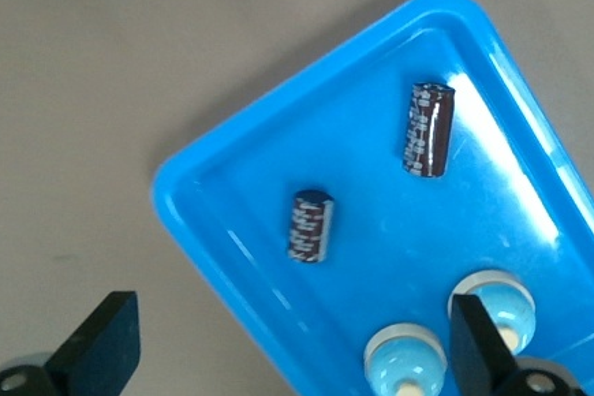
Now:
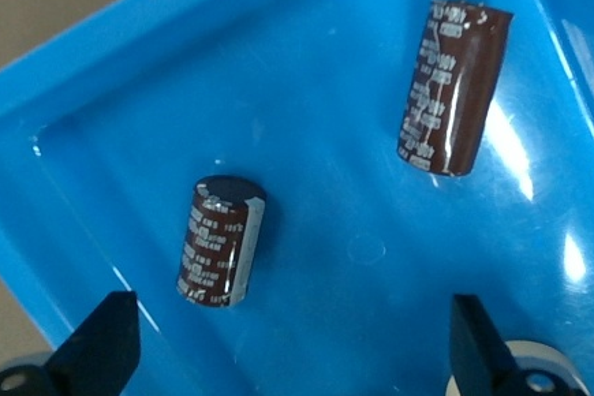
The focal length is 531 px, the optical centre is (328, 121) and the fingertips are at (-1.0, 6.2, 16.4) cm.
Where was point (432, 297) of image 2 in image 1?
[432, 249]
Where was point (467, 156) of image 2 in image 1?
[441, 166]
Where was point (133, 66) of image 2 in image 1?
[253, 135]
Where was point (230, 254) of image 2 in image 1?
[319, 232]
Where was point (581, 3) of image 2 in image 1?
[490, 83]
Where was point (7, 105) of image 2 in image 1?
[192, 164]
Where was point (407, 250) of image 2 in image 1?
[415, 223]
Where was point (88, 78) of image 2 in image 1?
[234, 145]
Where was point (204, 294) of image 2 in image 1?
[304, 256]
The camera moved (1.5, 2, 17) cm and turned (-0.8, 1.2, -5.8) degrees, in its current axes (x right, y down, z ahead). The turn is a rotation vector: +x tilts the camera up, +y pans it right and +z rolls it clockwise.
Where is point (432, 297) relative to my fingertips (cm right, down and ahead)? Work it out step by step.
Match in image 1: (432, 249)
Lens distortion: small
Without the rotation = (432, 249) rotated by (0.8, -1.2, 5.8) degrees = (407, 250)
Disparity in y = 250 - 297 = -47 px
Pixels from centre = 250 - 121 = 129 px
Depth = (focal length · move down - pixels from centre · move ahead) / disparity = (531 · 2 - 129 · 17) / (-47) = (1062 - 2193) / (-47) = -1131 / (-47) = 24.1 cm
Right of the camera = (x - centre x) · depth / focal length = (432 - 328) · 24.1 / 531 = 4.7 cm
Down from the camera = (y - centre y) · depth / focal length = (297 - 121) · 24.1 / 531 = 8.0 cm
From the fingertips = (right, down, depth) - fingertips = (4.7, 8.0, 24.1) - (-1.0, 6.2, 16.4) = (5.7, 1.8, 7.7) cm
If I closed now, would that point be between the fingertips? no
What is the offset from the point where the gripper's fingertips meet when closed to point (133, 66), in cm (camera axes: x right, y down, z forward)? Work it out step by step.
Match in image 1: (253, 135)
Lens distortion: small
Without the rotation = (253, 135) rotated by (0.8, -1.2, 5.8) degrees = (241, 119)
Disparity in x = 241 - 133 = 108 px
Pixels from centre = 241 - 328 = -87 px
Depth = (focal length · move right - pixels from centre · move ahead) / disparity = (531 · 1.5 - (-87) · 17) / 108 = (796.5 - (-1479)) / 108 = 2275.5 / 108 = 21.1 cm
Right of the camera = (x - centre x) · depth / focal length = (133 - 328) · 21.1 / 531 = -7.7 cm
Down from the camera = (y - centre y) · depth / focal length = (66 - 121) · 21.1 / 531 = -2.2 cm
From the fingertips = (right, down, depth) - fingertips = (-7.7, -2.2, 21.1) - (-1.0, 6.2, 16.4) = (-6.7, -8.4, 4.7) cm
If I closed now, would that point be between the fingertips? no
